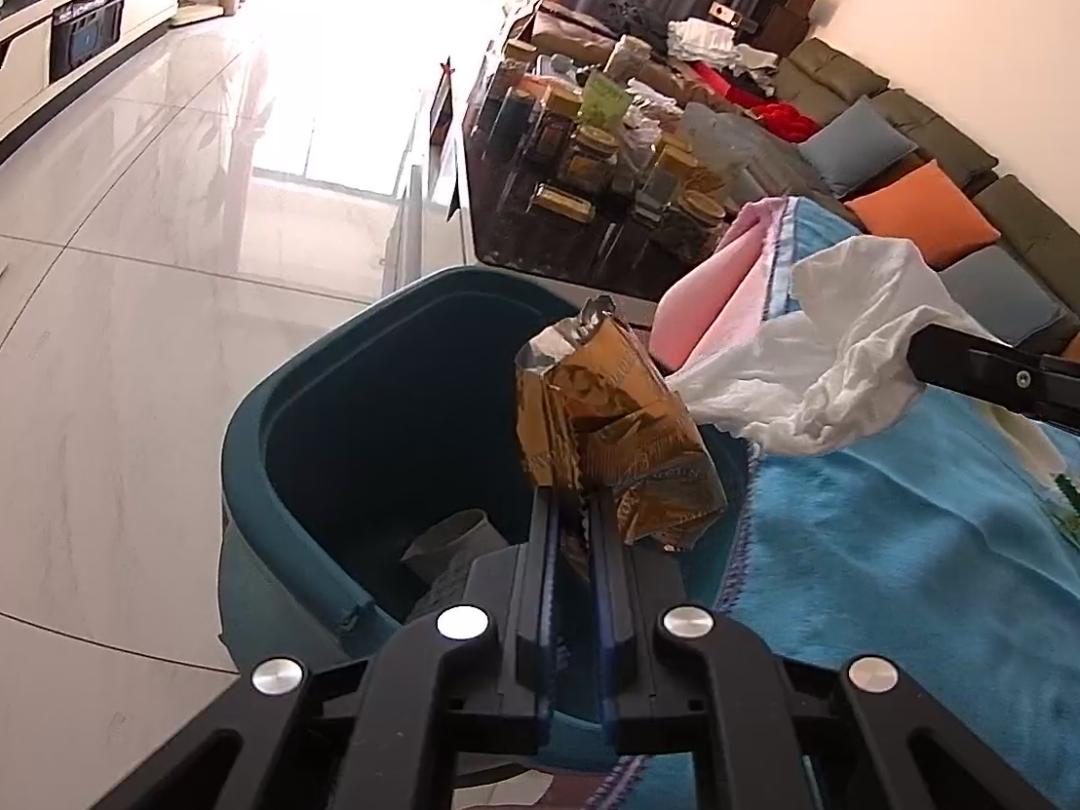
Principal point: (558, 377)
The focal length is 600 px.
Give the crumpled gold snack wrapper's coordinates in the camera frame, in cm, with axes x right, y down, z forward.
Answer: (0.9, 1.7, 12.6)
